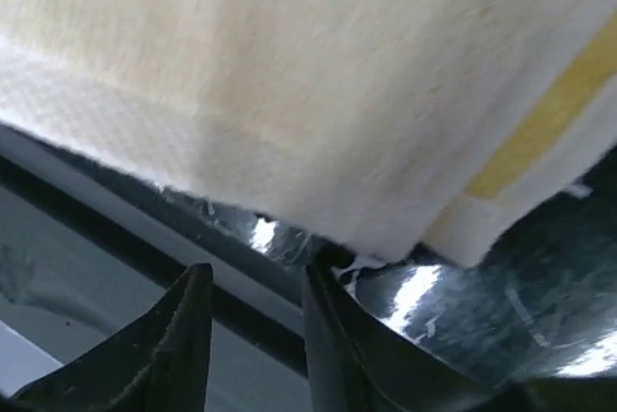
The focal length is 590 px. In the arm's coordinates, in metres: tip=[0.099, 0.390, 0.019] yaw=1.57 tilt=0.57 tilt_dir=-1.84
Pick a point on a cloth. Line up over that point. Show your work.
Cloth: pixel (374, 42)
Spot straight below the gripper: (272, 260)
Error right in the picture ~ 0.024 m
Error up in the picture ~ 0.071 m
Picture right, in the arm's axes = (cos(yaw), sin(yaw)) = (cos(1.57), sin(1.57)) = (0.001, 1.000)
Picture up, in the arm's axes = (-sin(yaw), cos(yaw)) = (-1.000, 0.001)
Move = error right * picture right + error up * picture up = 0.024 * (0.001, 1.000) + 0.071 * (-1.000, 0.001) = (-0.071, 0.024) m
New position = tip + move = (0.099, 0.390) + (-0.071, 0.024) = (0.028, 0.414) m
Distance to move = sqrt((-0.071)**2 + 0.024**2) = 0.075 m
Lined up before moving (within 0.02 m)? 0.075 >= 0.02, so no
